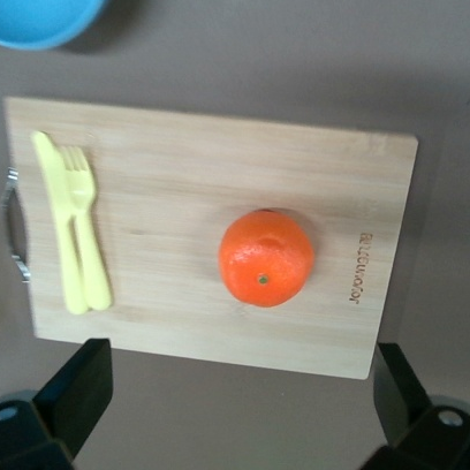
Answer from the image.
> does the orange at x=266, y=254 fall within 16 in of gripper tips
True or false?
true
